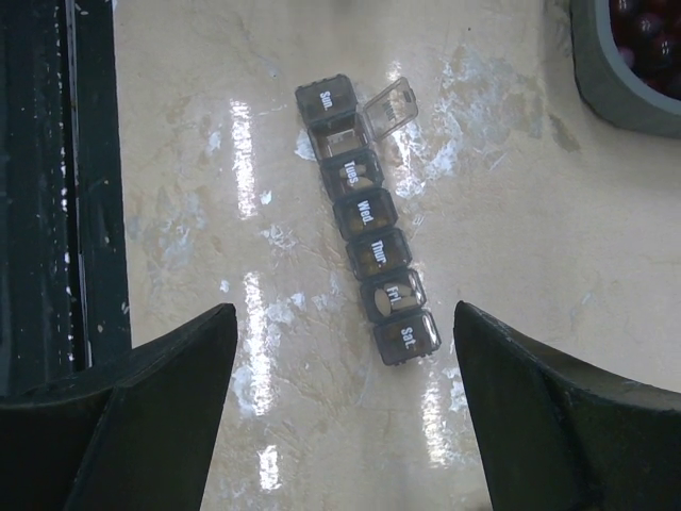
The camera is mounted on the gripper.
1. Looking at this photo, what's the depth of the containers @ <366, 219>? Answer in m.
0.277m
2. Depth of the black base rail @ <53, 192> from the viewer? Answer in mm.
307mm
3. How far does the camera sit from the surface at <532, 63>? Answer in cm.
30.9cm
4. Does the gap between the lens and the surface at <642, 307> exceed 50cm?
No
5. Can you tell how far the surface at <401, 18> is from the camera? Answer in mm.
316mm
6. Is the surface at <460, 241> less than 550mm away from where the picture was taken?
Yes
